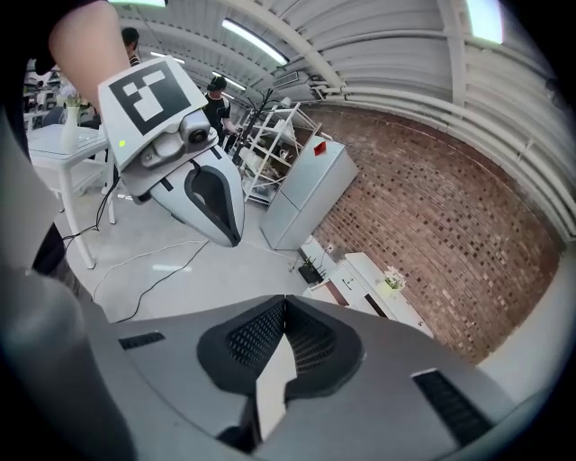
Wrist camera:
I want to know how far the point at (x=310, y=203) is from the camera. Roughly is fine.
158 cm
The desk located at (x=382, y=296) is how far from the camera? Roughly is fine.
82 cm
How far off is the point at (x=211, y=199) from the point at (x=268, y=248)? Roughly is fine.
172 cm
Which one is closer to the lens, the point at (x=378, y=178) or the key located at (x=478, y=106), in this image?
I can't find the key in this picture.
